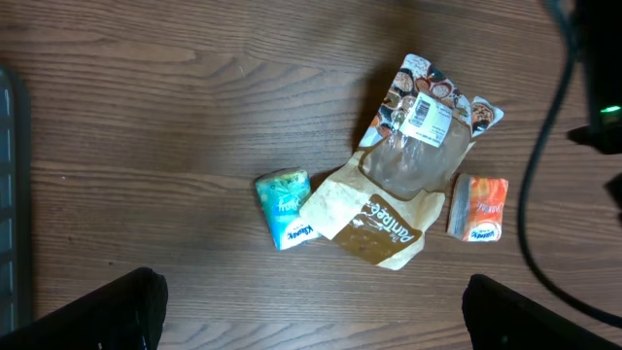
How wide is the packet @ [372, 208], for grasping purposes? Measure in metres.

0.106

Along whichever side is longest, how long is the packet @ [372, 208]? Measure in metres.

0.188

